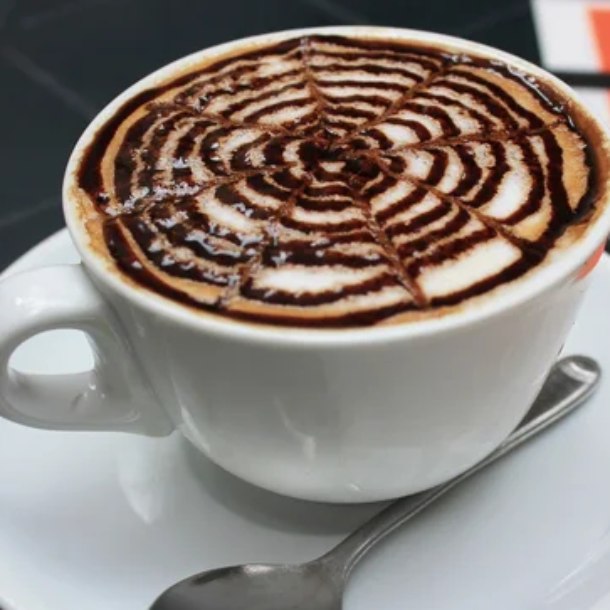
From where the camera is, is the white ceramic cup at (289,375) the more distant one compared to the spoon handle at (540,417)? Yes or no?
No.
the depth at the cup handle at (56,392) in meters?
About 0.275m.
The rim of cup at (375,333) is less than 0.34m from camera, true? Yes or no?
Yes.
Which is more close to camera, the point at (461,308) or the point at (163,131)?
The point at (461,308).
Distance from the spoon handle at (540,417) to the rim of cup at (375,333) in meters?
About 0.072m.
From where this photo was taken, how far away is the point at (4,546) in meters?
About 0.270m.
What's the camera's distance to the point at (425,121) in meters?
About 0.290m.
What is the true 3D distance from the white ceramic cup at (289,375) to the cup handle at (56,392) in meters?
About 0.055m.
